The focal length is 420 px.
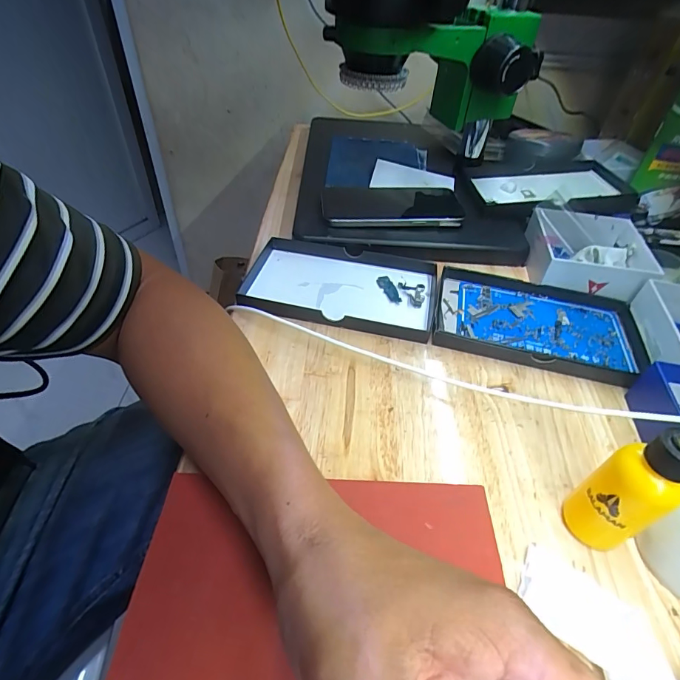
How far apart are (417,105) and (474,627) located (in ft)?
2.403

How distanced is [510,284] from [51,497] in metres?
0.484

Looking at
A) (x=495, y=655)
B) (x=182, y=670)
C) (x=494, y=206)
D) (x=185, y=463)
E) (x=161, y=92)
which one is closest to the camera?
(x=495, y=655)

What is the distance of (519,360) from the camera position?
345mm

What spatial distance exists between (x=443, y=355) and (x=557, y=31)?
1.651 feet

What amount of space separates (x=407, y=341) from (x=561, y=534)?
0.580ft

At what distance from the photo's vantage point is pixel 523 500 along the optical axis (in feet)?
0.872

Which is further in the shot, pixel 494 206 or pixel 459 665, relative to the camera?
pixel 494 206

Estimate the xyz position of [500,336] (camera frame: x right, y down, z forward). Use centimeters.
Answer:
(13.8, -0.3, 35.8)

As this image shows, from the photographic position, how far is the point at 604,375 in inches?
13.08

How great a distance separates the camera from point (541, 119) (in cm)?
69.0

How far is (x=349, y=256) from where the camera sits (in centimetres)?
43.6

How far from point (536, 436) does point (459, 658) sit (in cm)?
21.1

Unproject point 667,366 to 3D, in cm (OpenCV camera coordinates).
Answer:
(24.0, 1.9, 30.4)

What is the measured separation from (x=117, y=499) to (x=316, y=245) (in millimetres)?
320

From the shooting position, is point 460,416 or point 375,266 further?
point 375,266

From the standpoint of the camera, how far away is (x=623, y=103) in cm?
60.1

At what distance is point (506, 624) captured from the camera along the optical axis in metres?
0.123

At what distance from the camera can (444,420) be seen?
30.4 cm

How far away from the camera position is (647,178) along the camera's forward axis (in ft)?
1.654

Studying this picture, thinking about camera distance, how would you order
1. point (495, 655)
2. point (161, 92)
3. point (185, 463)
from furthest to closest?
point (161, 92)
point (185, 463)
point (495, 655)

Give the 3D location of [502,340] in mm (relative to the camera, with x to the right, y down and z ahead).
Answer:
(138, 0, 353)

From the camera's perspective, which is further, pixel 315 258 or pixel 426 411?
pixel 315 258
